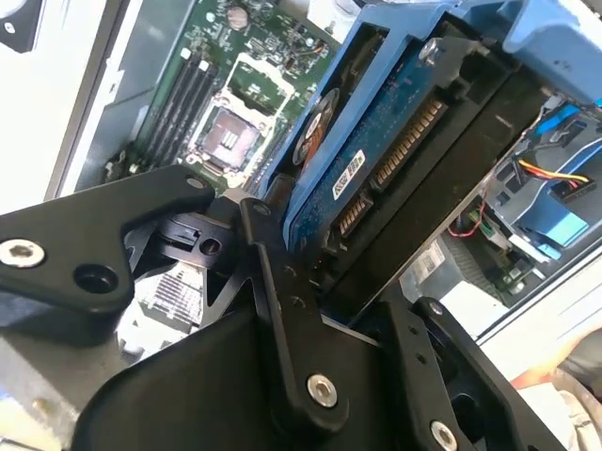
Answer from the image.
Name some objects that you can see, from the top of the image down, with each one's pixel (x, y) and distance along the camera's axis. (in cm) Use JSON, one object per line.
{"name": "green motherboard", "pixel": [263, 57], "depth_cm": 38.4}
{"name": "black plastic part", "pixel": [563, 191], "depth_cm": 27.1}
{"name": "black plastic part", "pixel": [503, 197], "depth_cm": 34.1}
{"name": "black plastic part", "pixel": [367, 200], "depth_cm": 9.3}
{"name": "black plastic part", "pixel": [413, 207], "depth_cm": 8.9}
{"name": "black plastic part", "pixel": [78, 295], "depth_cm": 6.0}

